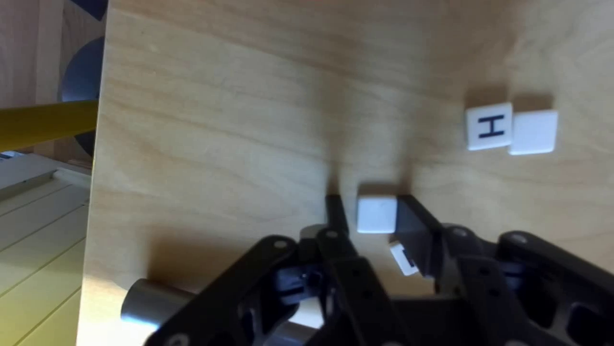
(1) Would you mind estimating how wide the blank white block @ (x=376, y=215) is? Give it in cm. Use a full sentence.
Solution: The blank white block @ (x=376, y=215) has a width of 1.8 centimeters.
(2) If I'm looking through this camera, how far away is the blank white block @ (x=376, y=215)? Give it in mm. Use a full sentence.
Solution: The blank white block @ (x=376, y=215) sits 168 millimeters from the camera.
